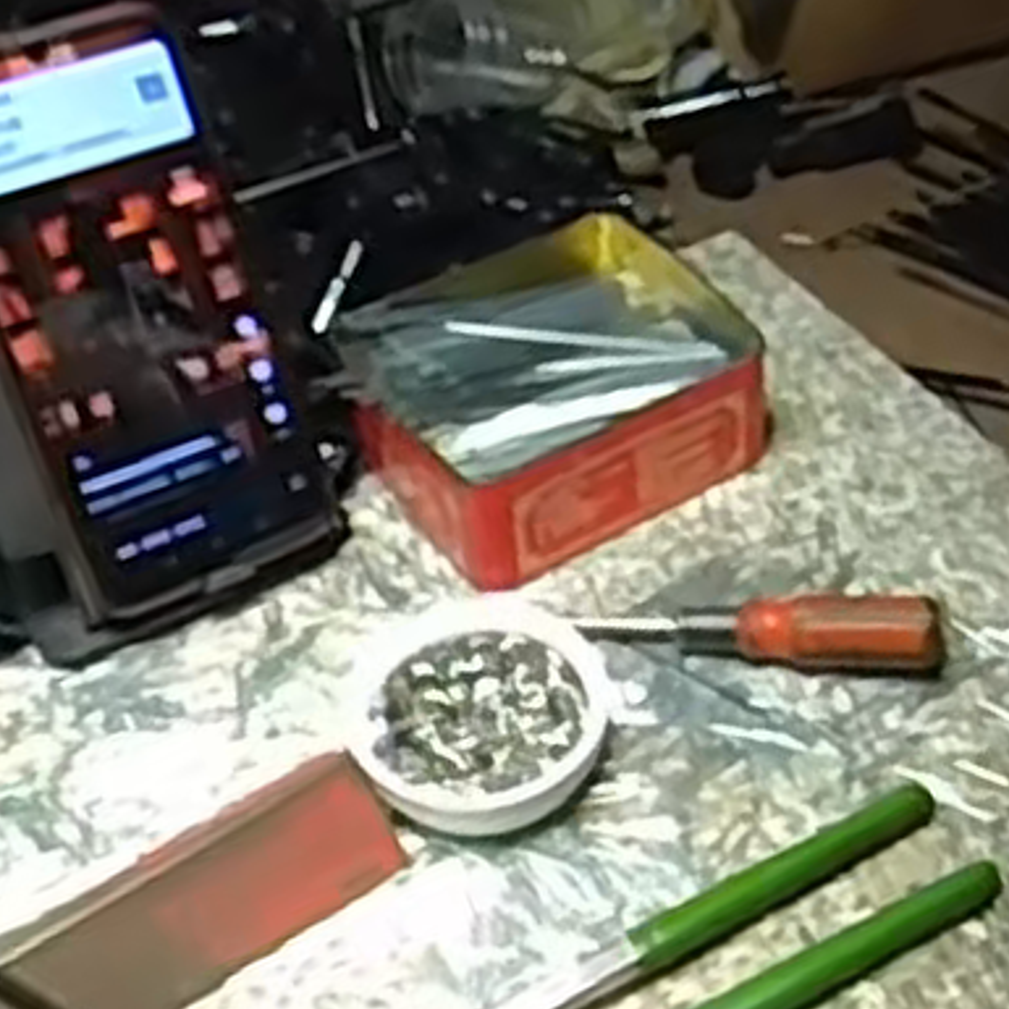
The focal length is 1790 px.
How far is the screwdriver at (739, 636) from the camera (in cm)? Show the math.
Edges: (580, 621), (948, 641)
Actual size across the view ≈ 11.3 cm
Apparent size = √((948 - 580)² + (641 - 621)²) = 369 px
Distance = focal length × actual size / apparent size = 1790 × 11.3 / 369 = 54.8 cm
